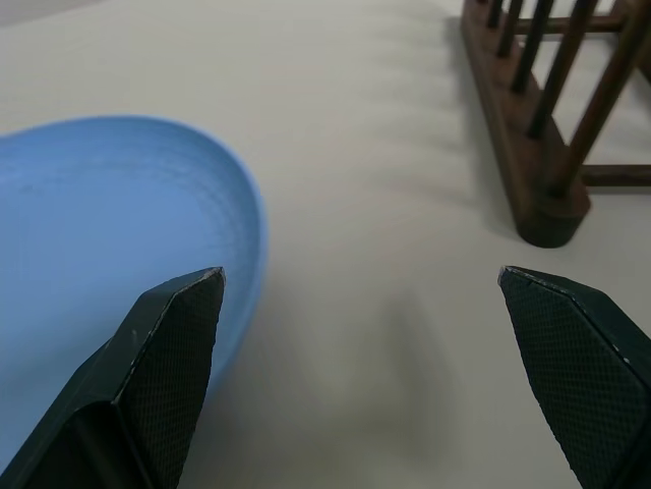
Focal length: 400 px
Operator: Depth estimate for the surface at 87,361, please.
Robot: About 6.4 cm
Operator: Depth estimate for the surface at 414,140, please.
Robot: About 20.3 cm
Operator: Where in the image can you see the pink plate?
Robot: Can't see any pink plate
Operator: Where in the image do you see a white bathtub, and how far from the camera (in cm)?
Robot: Not found
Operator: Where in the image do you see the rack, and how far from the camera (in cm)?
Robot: 549,122, 18.1 cm
